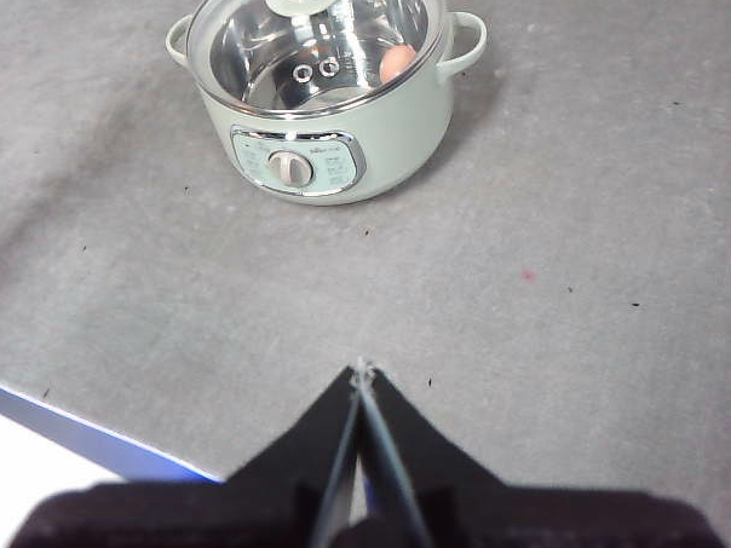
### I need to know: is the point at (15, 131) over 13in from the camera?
Yes.

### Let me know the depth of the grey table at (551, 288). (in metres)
Around 0.478m.

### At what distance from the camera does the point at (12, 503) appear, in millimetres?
Around 448mm.

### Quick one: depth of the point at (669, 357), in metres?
Around 0.433m.

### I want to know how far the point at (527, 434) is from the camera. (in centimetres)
Around 42.0cm.

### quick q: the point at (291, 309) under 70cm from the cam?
Yes.

